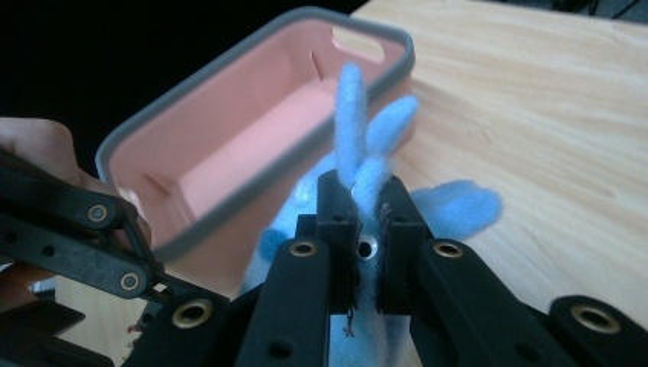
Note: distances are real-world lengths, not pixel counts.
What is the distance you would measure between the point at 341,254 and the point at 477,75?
337 mm

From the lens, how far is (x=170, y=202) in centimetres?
36.7

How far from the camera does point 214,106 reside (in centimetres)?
37.1

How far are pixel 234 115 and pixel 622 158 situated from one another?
0.359m

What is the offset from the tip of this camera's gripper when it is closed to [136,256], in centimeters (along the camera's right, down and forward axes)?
(-6.6, 1.6, -1.1)

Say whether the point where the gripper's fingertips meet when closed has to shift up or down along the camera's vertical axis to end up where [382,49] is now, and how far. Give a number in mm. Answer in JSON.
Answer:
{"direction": "up", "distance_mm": 127}

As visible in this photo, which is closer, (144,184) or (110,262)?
(110,262)

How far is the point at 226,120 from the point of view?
38.5 centimetres

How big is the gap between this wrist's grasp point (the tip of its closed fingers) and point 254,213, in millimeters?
138

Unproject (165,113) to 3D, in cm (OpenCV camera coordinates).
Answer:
(-16.5, -7.2, 34.6)

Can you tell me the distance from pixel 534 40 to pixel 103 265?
0.416 meters

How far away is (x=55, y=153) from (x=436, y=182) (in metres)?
0.249

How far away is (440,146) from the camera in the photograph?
299mm

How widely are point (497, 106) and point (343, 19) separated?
0.169m

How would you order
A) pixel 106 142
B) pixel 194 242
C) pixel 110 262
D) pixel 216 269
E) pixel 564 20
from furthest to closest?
pixel 564 20 > pixel 106 142 > pixel 216 269 > pixel 194 242 > pixel 110 262

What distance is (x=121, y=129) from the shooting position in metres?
0.333

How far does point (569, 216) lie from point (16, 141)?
0.958 feet

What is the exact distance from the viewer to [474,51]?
36.6cm

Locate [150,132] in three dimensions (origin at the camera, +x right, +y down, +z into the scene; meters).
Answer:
(-0.180, -0.053, 0.345)

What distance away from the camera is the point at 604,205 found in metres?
0.223

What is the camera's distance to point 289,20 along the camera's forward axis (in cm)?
37.5

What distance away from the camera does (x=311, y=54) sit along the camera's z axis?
15.58 inches

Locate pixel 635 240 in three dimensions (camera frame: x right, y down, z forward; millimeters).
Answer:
(193, 36, 204)

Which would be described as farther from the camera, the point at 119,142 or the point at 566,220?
the point at 119,142

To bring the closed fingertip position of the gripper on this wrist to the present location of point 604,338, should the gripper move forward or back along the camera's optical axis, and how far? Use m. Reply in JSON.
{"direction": "back", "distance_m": 0.062}

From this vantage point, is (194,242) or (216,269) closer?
(194,242)

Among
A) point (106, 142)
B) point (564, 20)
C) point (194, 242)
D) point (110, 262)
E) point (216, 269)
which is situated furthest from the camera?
point (564, 20)
